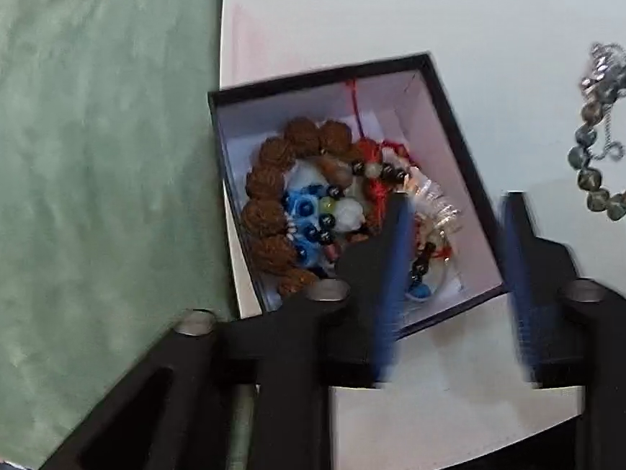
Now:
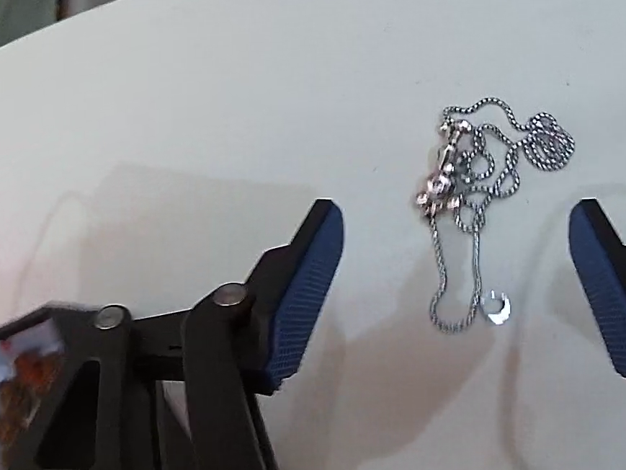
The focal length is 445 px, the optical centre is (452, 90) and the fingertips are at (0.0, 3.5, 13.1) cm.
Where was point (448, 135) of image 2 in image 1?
[597, 55]
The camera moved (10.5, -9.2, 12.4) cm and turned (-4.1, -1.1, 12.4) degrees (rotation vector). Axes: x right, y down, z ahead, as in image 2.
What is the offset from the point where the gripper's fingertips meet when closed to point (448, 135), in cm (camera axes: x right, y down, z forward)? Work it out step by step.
Match in image 1: (597, 55)
Lens distortion: small
Without the rotation = (597, 55) rotated by (4.1, 1.1, -12.4) degrees = (593, -9)
Disparity in x = 593 − 448 = 145 px
Pixels from centre = 593 − 452 = 141 px
Depth = (focal length × move right − pixels from centre × move ahead) / disparity = (445 × 10.5 − 141 × 12.4) / 145 = (4672.5 − 1748.4) / 145 = 2924.1 / 145 = 20.2 cm
Right of the camera = (x − centre x) × depth / focal length = (448 − 452) × 20.2 / 445 = -0.2 cm
Down from the camera = (y − centre y) × depth / focal length = (135 − 90) × 20.2 / 445 = 2.0 cm
From the fingertips = (right, down, depth) − fingertips = (-0.2, 2.0, 20.2) − (0.0, 3.5, 13.1) = (-0.2, -1.5, 7.1) cm
Would the fingertips close on that exact spot? no
